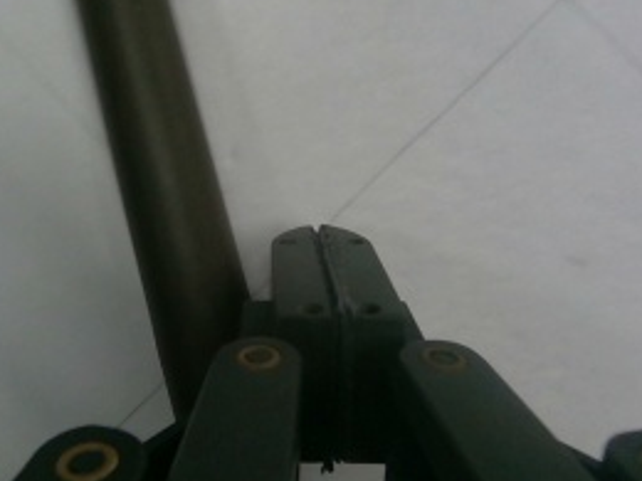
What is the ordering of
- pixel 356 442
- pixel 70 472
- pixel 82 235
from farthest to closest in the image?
pixel 82 235
pixel 356 442
pixel 70 472

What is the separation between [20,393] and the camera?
108 millimetres

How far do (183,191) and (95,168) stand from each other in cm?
3.6

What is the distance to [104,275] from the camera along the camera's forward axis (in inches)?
4.36

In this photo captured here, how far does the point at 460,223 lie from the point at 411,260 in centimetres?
1.3

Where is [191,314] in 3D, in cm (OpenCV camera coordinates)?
(-2.1, 1.2, 8.7)

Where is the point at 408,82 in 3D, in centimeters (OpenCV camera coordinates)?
(1.8, -3.4, 11.7)

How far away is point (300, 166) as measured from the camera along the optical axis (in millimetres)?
115

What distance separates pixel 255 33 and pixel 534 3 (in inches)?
2.36

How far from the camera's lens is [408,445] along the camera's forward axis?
0.233 ft

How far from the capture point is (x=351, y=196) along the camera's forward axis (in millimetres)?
115

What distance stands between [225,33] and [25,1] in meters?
0.045

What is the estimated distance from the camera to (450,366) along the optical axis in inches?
2.80

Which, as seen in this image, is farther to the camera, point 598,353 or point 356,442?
point 598,353

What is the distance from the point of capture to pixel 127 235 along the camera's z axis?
0.365ft

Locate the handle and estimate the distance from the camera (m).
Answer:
(154, 159), 0.087 m

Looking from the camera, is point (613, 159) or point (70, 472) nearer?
point (70, 472)

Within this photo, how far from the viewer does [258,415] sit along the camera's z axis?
0.058m
